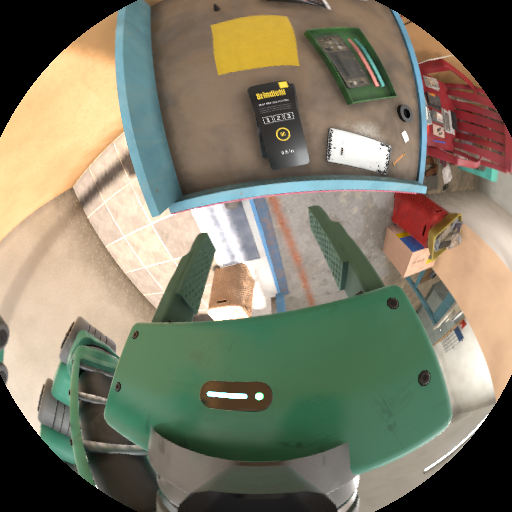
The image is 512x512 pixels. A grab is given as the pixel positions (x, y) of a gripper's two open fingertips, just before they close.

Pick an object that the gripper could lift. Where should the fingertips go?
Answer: [[400, 100], [406, 127]]

